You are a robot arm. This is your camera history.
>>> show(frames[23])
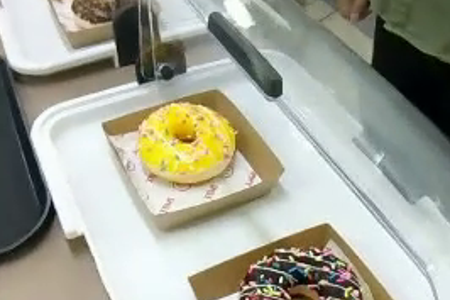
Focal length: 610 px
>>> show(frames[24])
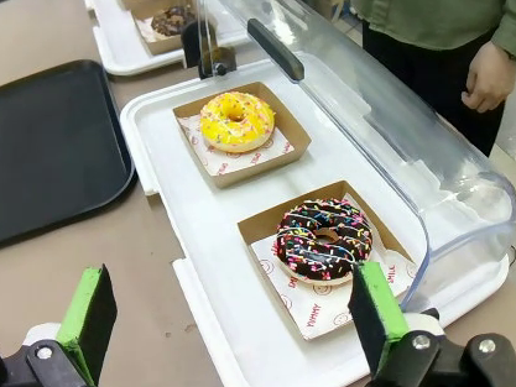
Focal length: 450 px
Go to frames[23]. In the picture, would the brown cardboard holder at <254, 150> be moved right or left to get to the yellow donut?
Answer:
Left.
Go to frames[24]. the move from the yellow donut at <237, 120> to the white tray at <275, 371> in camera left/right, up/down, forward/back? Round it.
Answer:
4cm right, 22cm down and 21cm back.
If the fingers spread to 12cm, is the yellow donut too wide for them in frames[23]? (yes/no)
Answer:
No.
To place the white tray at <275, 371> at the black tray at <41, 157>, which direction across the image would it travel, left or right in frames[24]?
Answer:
Left.
